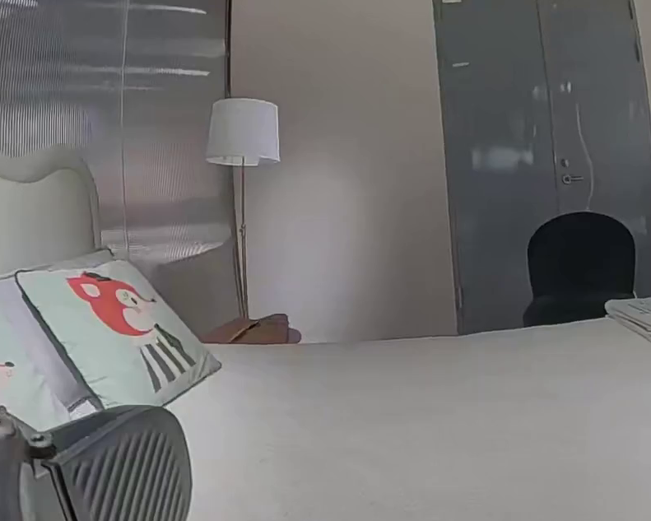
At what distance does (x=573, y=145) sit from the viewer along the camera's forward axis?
261.9cm

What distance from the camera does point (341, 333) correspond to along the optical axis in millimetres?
3012

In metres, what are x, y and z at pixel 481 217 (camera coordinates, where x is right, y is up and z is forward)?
(0.971, 0.260, 2.795)

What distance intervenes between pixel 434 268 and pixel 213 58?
75.62 inches

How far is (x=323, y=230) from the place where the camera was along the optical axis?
295.4 cm

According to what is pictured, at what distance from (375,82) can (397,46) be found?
0.281 meters

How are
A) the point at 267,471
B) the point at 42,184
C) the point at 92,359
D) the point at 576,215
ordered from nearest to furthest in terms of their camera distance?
the point at 267,471
the point at 92,359
the point at 42,184
the point at 576,215

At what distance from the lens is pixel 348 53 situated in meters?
2.800

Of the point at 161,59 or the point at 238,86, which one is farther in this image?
the point at 238,86

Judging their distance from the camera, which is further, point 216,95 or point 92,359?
point 216,95

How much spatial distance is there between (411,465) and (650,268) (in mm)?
2822

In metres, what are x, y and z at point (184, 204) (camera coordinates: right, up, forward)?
(-0.747, 0.274, 2.411)

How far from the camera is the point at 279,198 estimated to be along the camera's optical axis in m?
2.982

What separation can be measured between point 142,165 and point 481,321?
7.154 feet

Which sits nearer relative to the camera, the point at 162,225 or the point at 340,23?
the point at 162,225

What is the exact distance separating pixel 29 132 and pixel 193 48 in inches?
56.89

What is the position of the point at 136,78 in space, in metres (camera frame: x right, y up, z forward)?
(-0.884, 0.771, 1.919)

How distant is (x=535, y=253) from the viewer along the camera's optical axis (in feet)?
6.390

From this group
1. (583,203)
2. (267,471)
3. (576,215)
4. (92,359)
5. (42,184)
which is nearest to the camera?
(267,471)

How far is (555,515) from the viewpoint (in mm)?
493

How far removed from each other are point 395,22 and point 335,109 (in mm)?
697

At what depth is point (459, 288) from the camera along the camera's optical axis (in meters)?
2.882

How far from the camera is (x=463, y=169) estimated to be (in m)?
2.772
